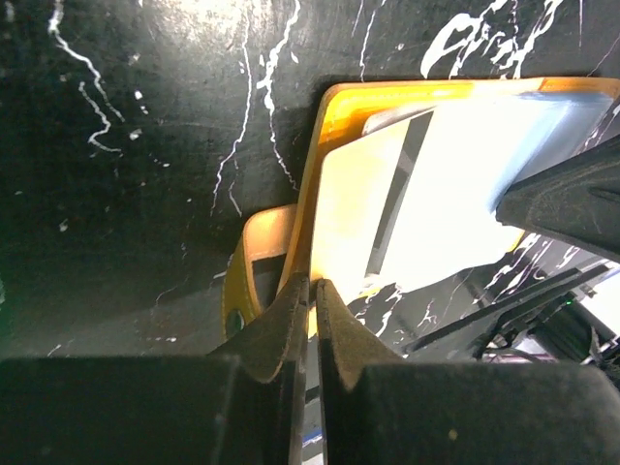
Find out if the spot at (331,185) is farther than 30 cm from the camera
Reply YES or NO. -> NO.
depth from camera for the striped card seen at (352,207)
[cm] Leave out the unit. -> 14.5
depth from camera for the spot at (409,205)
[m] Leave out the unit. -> 0.161
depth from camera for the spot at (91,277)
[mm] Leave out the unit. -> 115
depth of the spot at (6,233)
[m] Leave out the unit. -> 0.094
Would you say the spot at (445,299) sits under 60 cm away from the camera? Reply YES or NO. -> YES.
